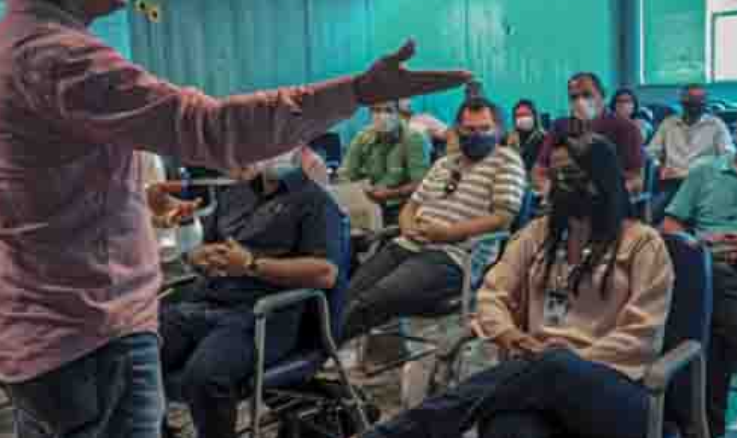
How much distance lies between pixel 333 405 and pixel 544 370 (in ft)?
3.71

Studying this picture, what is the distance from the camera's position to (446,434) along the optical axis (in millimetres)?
2023

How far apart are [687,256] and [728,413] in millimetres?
1369

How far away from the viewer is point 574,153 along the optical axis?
2408 mm

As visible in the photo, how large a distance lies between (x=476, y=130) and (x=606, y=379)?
2.29 m

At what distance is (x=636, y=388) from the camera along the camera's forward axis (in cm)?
206

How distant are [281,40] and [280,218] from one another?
5.28 metres

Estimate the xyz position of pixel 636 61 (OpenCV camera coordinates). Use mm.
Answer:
(3647, -2148, 12577)

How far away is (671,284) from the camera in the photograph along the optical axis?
7.25ft

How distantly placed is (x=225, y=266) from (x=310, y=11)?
224 inches

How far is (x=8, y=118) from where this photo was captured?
51.1 inches

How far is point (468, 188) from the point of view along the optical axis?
4111 mm

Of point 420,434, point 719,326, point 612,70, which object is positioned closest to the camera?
point 420,434

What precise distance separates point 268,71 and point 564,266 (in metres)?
5.76

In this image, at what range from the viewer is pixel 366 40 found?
8.79 metres

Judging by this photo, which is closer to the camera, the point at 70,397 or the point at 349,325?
the point at 70,397

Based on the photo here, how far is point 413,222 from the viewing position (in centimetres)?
416

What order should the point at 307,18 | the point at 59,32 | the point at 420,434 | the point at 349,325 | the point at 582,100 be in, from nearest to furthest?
the point at 59,32 < the point at 420,434 < the point at 349,325 < the point at 582,100 < the point at 307,18

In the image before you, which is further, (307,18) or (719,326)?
(307,18)

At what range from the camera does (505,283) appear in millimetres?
2433

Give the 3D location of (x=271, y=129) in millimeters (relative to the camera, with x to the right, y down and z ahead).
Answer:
(-118, -110, 1158)

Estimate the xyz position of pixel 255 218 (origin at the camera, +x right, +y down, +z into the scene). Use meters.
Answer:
(-0.35, 0.00, 2.96)

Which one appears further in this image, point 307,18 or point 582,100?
point 307,18
